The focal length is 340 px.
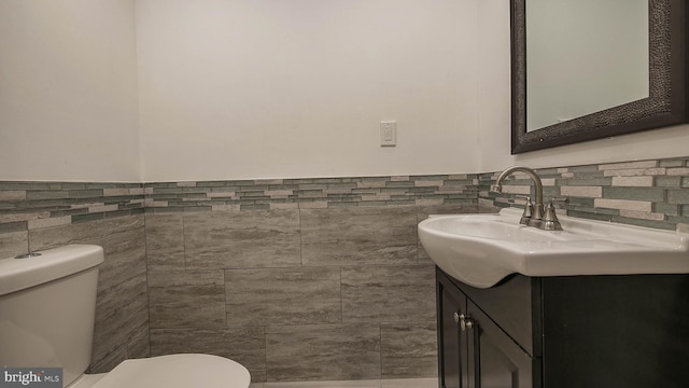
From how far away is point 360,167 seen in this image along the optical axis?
1.65 metres

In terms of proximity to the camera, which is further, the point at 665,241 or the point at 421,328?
the point at 421,328

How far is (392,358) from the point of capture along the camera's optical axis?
1666mm

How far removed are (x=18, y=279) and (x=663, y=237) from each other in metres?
1.44

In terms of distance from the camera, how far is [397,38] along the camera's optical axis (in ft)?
5.35

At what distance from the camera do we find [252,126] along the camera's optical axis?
1.64 meters

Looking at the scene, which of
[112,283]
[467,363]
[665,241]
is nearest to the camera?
[665,241]

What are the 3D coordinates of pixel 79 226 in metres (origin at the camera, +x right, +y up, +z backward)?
(-0.97, -0.12, -1.25)

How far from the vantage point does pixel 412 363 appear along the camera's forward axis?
167cm

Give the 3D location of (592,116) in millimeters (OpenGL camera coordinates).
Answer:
(671, 208, -920)

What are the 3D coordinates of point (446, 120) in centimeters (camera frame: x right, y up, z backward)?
(50, 36, -166)

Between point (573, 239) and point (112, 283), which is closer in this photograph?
point (573, 239)

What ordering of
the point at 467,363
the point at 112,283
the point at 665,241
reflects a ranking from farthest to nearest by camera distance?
the point at 112,283
the point at 467,363
the point at 665,241

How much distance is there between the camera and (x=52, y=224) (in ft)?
3.72

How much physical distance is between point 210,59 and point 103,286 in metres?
1.10

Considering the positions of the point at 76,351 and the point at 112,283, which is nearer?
the point at 76,351

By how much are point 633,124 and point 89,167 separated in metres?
1.75

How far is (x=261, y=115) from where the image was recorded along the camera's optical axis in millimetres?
1642

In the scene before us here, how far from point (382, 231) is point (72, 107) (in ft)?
4.41

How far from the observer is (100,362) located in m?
1.36

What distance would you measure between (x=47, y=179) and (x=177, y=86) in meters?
0.71

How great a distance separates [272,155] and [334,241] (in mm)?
514

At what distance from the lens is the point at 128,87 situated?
158 cm
